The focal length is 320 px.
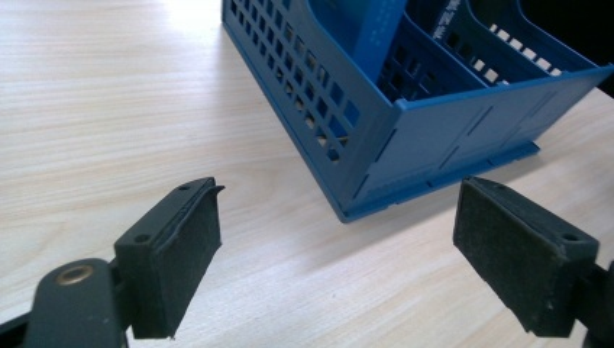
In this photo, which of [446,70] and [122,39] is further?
[122,39]

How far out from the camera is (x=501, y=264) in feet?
0.257

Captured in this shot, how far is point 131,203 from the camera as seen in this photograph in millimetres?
184

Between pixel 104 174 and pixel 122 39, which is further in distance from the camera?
pixel 122 39

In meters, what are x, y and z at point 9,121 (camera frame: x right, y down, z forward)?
(-0.189, -0.034, 0.198)

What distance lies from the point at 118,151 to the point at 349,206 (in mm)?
155

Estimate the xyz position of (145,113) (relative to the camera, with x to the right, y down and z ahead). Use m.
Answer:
(-0.119, -0.044, 0.230)

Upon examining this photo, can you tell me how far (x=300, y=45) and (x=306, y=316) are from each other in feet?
0.553

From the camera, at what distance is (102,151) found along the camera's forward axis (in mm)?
201

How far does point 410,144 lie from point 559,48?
0.231 meters

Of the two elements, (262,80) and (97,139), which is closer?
(97,139)

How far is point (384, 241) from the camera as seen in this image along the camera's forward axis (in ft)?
0.691

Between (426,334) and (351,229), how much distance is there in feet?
0.242

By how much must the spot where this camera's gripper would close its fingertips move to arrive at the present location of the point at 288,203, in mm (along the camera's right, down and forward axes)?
(-22, 12, 98)

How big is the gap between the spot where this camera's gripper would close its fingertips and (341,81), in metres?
0.086

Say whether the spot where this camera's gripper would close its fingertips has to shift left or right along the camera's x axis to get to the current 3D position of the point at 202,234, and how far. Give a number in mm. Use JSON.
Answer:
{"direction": "left", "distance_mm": 38}

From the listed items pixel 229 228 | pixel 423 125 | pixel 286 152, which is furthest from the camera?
pixel 286 152

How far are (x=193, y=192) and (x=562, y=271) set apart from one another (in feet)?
0.287

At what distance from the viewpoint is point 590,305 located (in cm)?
6.0

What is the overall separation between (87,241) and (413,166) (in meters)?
0.192

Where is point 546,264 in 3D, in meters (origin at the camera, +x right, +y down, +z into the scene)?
(0.049, 0.019, 0.064)

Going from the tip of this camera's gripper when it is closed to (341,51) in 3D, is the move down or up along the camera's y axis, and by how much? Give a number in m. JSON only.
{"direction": "up", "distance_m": 0.073}

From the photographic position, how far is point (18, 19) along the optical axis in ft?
0.849

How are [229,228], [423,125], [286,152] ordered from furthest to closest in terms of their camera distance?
[286,152]
[229,228]
[423,125]

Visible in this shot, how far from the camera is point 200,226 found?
3.32 inches

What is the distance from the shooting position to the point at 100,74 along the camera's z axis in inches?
9.59

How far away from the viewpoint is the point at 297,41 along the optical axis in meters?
0.212
